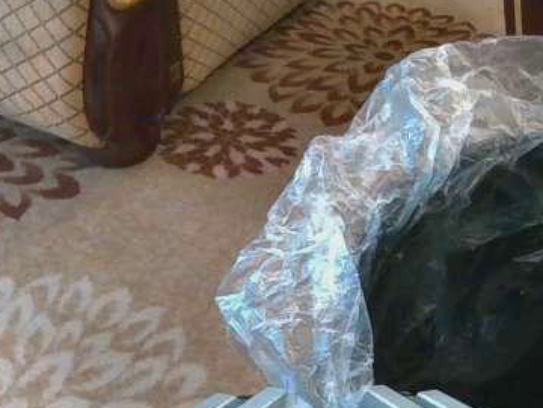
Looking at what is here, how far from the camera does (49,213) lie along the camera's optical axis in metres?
0.776

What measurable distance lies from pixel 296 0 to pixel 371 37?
174 mm

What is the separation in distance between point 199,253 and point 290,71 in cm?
50.8

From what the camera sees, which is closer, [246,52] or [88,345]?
[88,345]

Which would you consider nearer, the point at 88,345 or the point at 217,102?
the point at 88,345

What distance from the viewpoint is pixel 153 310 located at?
0.658 meters

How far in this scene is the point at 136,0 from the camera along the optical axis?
2.373ft

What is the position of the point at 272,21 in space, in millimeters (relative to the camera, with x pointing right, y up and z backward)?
(3, 345, -1160)

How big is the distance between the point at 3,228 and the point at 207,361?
331 mm

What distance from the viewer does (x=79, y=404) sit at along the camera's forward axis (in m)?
0.561

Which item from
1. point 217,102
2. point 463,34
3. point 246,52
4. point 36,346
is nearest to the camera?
point 36,346

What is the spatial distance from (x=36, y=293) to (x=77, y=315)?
0.196 feet

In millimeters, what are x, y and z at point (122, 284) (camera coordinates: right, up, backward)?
(-170, -94, -685)

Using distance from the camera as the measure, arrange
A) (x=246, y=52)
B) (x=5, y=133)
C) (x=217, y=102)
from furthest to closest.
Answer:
(x=246, y=52), (x=217, y=102), (x=5, y=133)

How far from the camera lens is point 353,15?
134.7 cm

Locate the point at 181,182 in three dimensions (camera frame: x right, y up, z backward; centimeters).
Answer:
(-12.4, 2.9, -84.4)

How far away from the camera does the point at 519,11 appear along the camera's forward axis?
63.2 centimetres

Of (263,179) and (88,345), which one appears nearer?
(88,345)

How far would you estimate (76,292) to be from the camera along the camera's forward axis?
0.673 metres

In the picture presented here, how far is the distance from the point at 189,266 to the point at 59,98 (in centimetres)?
26.1

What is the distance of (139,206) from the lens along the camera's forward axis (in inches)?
31.39

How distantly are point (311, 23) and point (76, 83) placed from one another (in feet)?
2.290

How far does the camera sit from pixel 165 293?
677mm
